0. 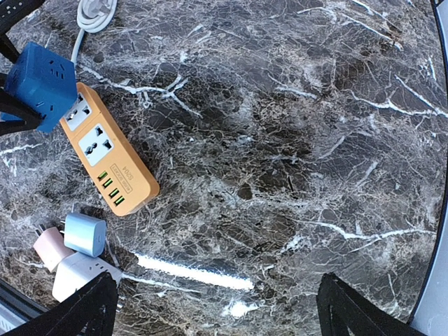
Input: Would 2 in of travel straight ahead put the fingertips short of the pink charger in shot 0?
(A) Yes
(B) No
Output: A
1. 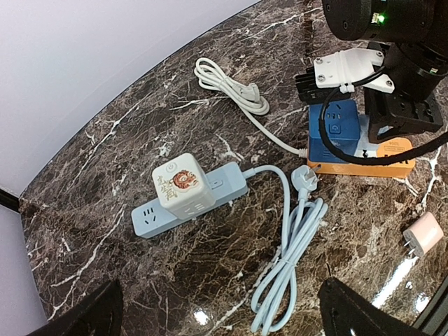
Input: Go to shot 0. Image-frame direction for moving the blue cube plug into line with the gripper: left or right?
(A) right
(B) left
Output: A
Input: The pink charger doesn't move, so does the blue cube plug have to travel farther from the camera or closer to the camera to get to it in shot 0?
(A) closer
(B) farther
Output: B
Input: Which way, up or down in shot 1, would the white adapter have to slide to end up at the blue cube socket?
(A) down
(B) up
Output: B
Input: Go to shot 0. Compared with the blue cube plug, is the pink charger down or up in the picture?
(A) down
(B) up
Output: A
